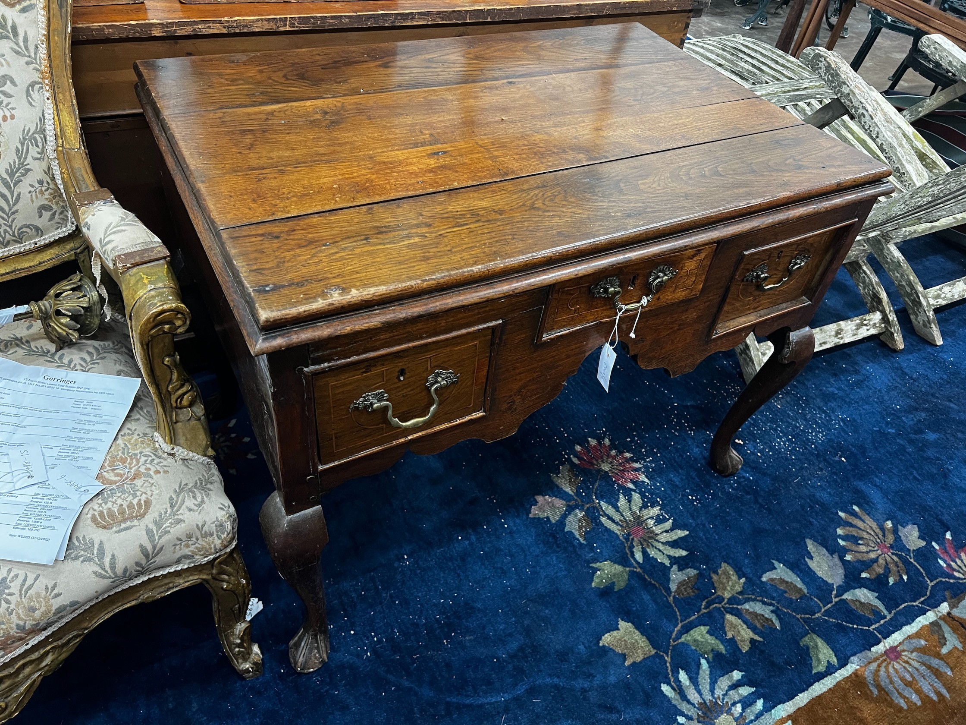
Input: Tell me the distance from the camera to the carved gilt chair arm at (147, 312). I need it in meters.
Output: About 0.932 metres from the camera.
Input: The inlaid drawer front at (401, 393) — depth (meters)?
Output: Maybe 1.003 metres.
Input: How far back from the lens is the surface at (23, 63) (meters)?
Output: Its depth is about 1.073 metres.
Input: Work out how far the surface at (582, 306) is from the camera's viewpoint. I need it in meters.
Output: Close to 1.056 metres.
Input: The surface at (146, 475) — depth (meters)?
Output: About 1.019 metres.
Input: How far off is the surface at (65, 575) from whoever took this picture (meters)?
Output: Close to 0.948 metres.
